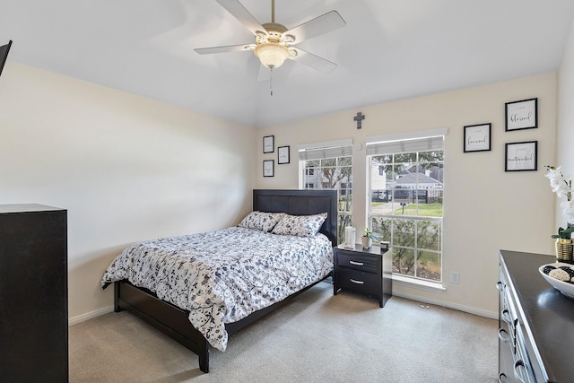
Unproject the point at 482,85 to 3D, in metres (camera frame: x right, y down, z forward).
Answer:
(2.05, -1.10, 2.79)

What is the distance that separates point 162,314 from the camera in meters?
2.37

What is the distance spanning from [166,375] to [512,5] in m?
3.84

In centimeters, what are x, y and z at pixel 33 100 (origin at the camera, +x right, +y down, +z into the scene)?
(-231, -83, 244)

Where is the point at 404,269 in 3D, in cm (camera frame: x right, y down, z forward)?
(152, 101, 345)

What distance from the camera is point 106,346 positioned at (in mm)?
2318

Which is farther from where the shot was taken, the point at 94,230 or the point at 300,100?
the point at 300,100

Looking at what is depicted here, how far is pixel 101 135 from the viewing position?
113 inches

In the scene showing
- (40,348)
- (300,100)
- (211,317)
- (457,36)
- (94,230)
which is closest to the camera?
(40,348)

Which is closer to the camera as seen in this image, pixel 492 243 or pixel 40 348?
pixel 40 348

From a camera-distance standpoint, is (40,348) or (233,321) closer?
(40,348)

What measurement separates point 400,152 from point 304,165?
1.47 metres

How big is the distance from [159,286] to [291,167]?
2601 millimetres

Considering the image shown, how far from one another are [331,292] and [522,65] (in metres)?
3.14

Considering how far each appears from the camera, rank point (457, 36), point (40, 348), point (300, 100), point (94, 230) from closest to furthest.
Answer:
point (40, 348)
point (457, 36)
point (94, 230)
point (300, 100)

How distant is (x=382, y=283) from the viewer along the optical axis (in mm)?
3047

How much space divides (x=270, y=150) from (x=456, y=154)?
8.90ft

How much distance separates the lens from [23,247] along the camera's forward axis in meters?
1.38

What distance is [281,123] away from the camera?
14.5 ft

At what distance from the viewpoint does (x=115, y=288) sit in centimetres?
294

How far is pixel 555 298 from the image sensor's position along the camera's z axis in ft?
3.44

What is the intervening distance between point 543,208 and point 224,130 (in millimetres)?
3950

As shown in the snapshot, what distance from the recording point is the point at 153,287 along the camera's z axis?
8.00 ft
